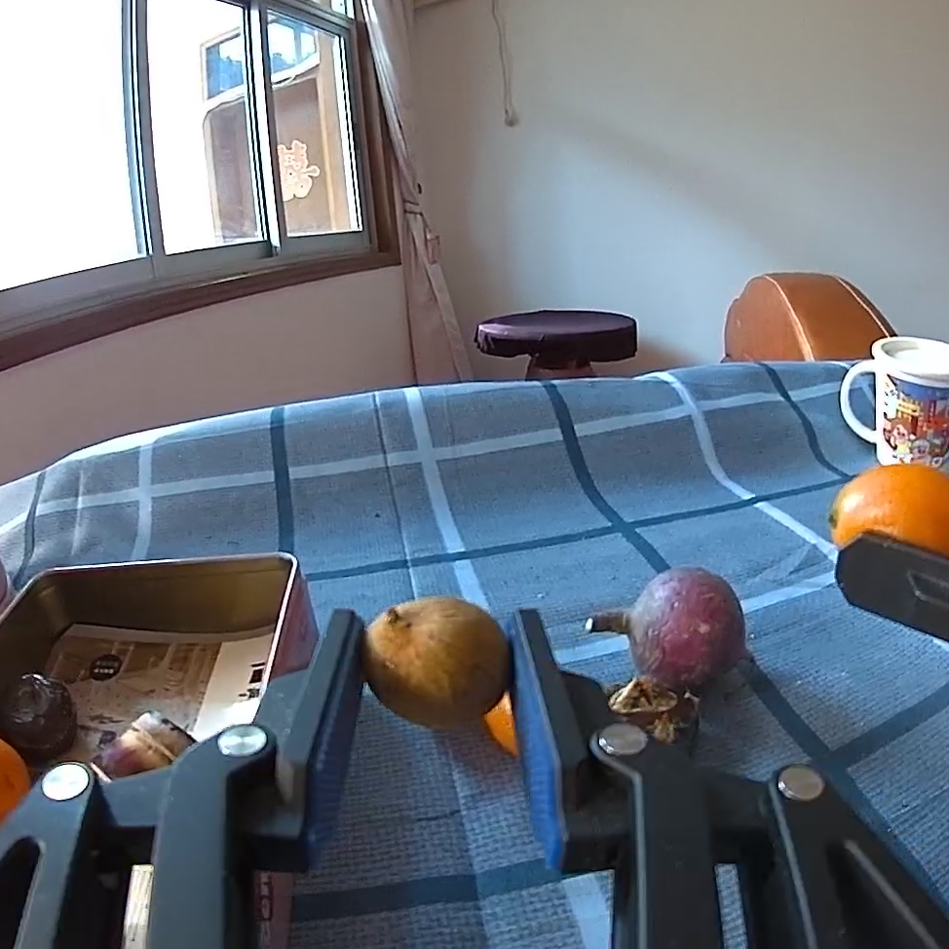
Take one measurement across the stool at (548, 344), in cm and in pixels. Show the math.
Real size ≈ 58.4 cm
Edge pixels: (476, 344), (636, 344)
Apparent size = 636 − 476 = 160 px
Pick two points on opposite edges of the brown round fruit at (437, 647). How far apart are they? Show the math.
Real size ≈ 2.5 cm
Edge pixels: (437, 597), (437, 728)
Apparent size = 728 − 597 = 131 px
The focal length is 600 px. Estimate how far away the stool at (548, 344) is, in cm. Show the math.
Depth = focal length × real size / apparent size = 600 × 58.4 / 160 = 219.0 cm
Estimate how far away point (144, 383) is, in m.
1.267
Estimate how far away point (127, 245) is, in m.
1.280
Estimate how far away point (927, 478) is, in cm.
11.0
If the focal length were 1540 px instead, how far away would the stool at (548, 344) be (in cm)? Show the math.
Depth = focal length × real size / apparent size = 1540 × 58.4 / 160 = 562.1 cm
